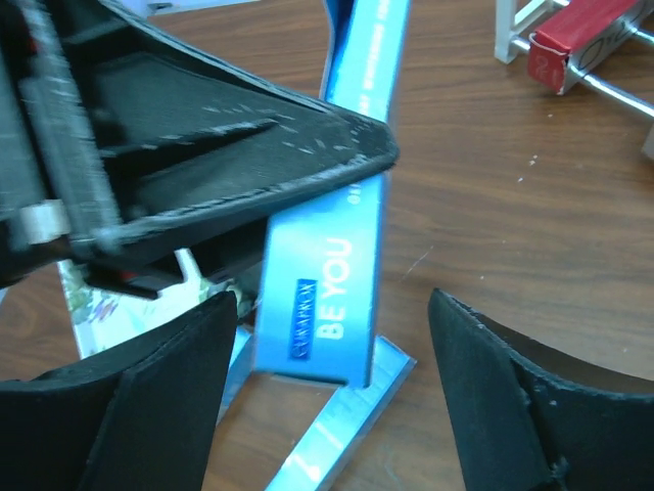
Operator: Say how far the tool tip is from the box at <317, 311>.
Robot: The fingertips are 1.3 inches from the box at <317, 311>.
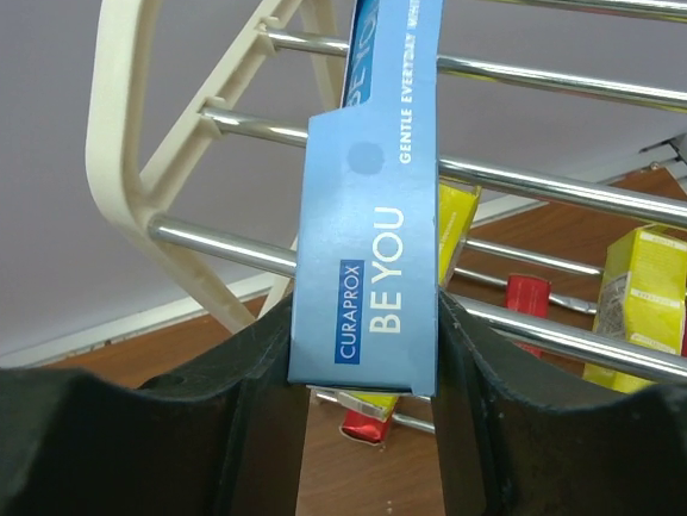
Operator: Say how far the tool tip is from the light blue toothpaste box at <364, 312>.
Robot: The fingertips are 1.4 inches from the light blue toothpaste box at <364, 312>.
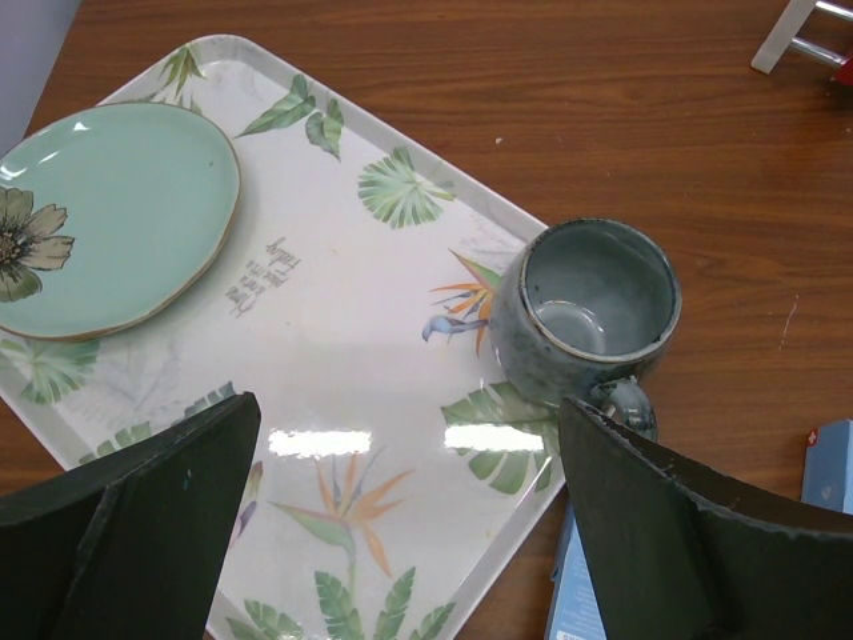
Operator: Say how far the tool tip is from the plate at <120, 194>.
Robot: The fingertips are 13.5 inches from the plate at <120, 194>.
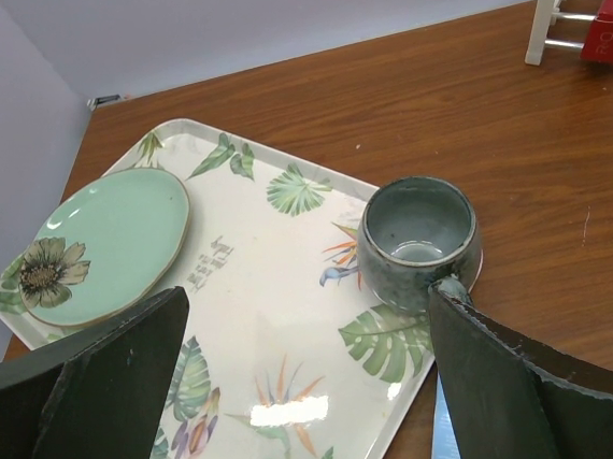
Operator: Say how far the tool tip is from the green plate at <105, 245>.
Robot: The fingertips are 15.3 inches from the green plate at <105, 245>.
